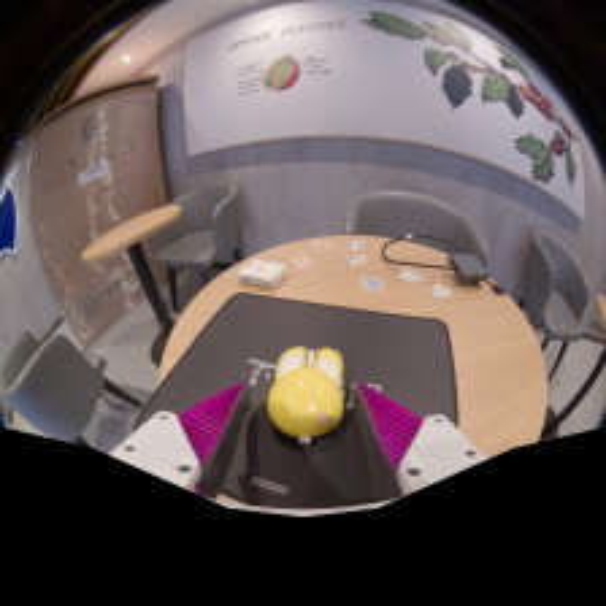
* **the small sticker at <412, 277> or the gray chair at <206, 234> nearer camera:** the small sticker
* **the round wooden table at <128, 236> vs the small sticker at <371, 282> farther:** the round wooden table
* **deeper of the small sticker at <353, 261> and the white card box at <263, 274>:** the small sticker
